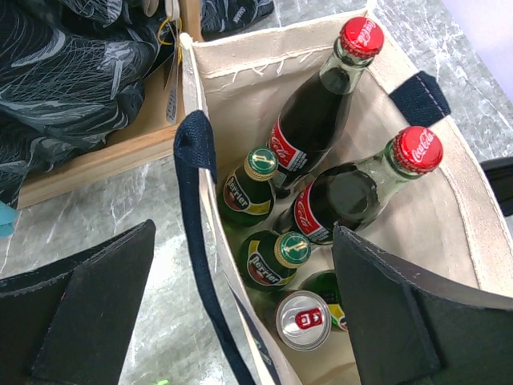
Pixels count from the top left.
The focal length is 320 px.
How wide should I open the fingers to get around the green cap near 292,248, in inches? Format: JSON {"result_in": 1.1}
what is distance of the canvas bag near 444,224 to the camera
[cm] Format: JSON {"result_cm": 23.9}
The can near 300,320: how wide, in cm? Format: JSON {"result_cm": 5.4}
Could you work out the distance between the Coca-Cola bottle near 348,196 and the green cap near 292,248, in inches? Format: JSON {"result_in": 2.3}
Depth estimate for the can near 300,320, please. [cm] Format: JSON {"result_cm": 28.1}
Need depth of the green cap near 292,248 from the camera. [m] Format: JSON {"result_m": 0.243}
